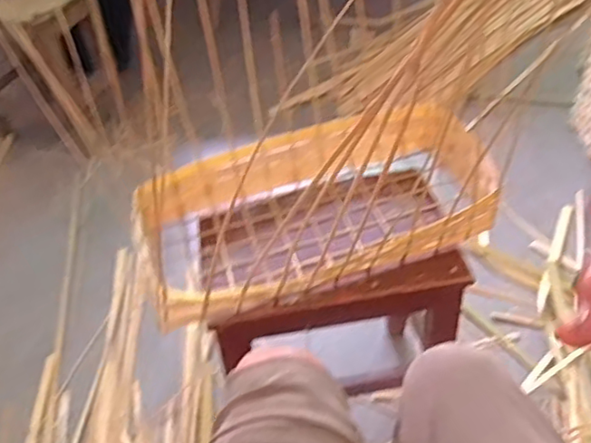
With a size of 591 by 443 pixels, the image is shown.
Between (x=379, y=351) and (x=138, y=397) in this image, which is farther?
(x=379, y=351)

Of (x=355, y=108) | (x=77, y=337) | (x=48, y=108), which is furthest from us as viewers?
(x=355, y=108)

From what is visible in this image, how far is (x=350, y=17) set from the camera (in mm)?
1862

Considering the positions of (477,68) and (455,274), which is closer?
(455,274)

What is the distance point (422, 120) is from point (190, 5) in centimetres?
147.3

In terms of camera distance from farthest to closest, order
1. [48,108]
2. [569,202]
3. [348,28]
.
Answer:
[348,28], [48,108], [569,202]

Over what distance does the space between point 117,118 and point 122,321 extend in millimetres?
608

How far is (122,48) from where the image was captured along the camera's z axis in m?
1.542

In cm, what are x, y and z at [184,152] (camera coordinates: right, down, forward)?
(-31.7, -19.7, 168.0)

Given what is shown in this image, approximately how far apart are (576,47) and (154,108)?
120.4 centimetres

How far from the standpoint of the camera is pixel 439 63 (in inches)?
76.46

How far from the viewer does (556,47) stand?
5.576ft

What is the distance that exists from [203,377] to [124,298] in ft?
0.831

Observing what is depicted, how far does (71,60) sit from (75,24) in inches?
3.42

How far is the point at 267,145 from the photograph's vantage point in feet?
2.658

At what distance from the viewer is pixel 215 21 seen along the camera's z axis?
6.984ft

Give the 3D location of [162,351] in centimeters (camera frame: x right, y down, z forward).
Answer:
(-24.4, 23.8, 108.4)

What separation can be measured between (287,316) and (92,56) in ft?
3.412

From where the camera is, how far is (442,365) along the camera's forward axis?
53.8 centimetres

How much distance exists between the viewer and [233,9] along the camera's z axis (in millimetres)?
2163

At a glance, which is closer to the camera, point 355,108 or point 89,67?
point 89,67

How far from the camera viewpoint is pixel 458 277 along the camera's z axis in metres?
0.704

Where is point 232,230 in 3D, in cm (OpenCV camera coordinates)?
(-8.4, 1.2, 78.1)
